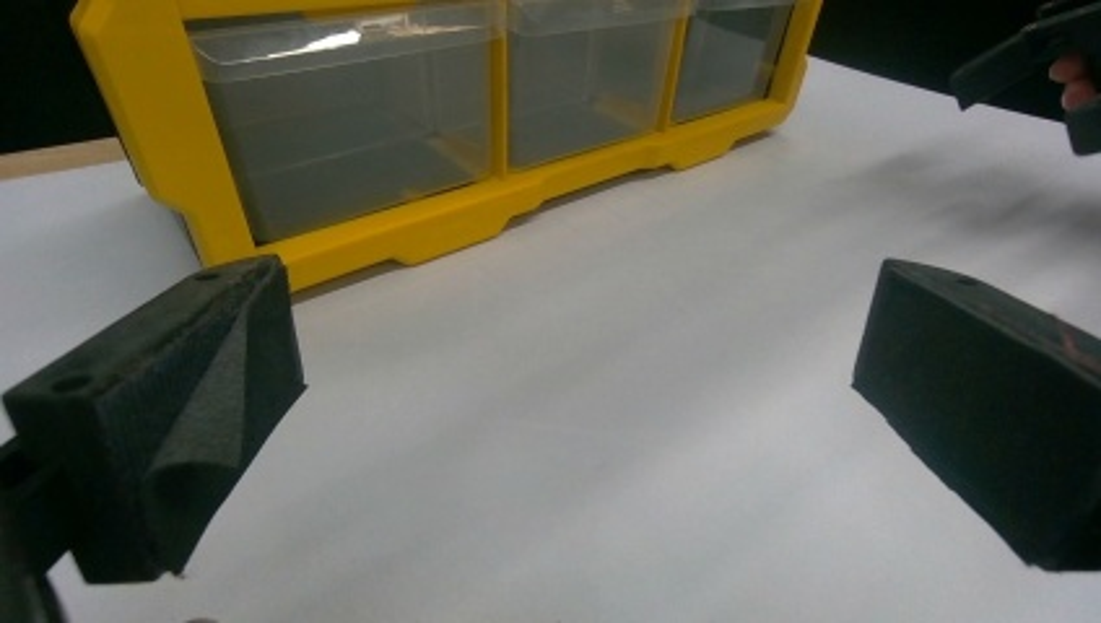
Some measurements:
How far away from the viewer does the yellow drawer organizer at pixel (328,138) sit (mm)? 218
